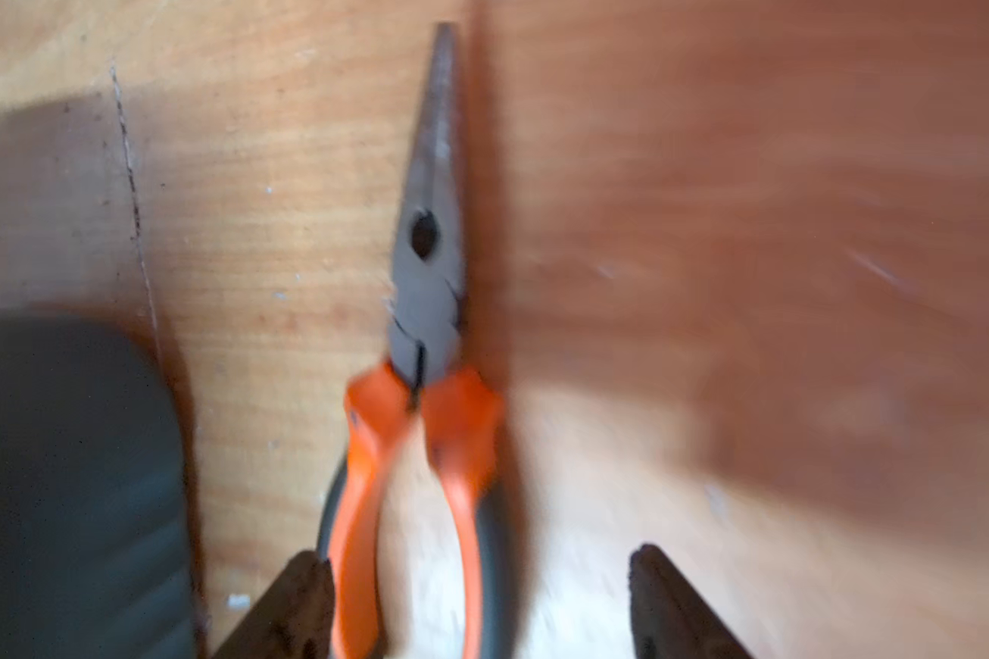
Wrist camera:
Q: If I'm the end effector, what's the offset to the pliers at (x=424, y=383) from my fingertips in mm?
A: Should be 13 mm to the left, 17 mm up and 33 mm forward.
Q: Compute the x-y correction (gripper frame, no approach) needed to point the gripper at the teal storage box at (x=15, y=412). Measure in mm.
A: That's 112 mm to the left and 8 mm up.
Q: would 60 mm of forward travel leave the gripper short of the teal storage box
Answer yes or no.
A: no
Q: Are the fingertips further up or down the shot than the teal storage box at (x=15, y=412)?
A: In the shot, the fingertips appear further down.
